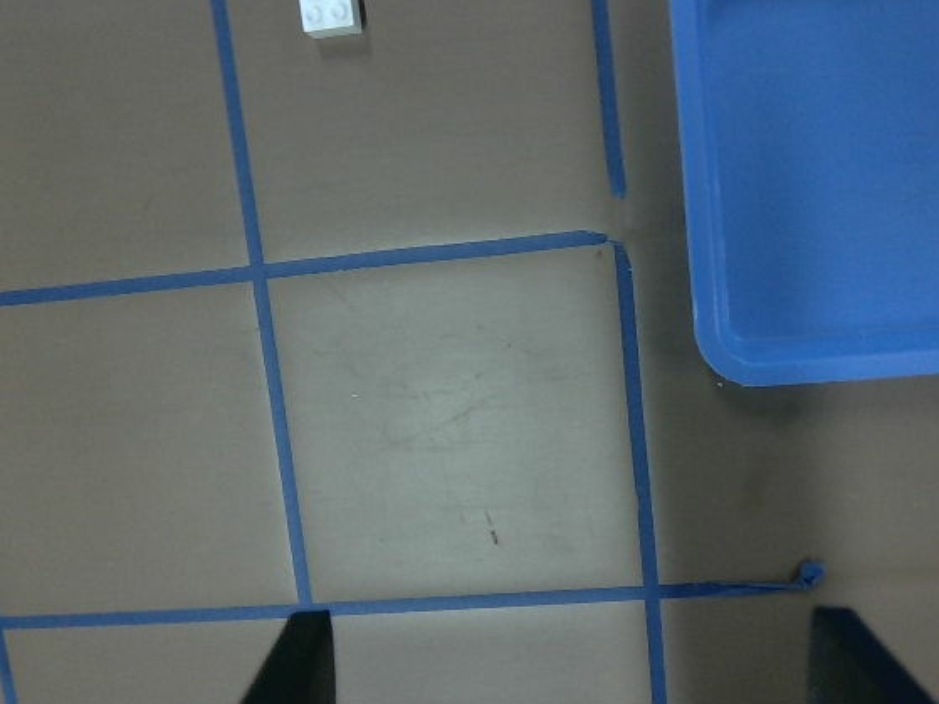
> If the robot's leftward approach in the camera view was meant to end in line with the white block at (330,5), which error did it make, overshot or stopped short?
Stopped short.
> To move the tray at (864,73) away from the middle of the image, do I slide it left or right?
Right.
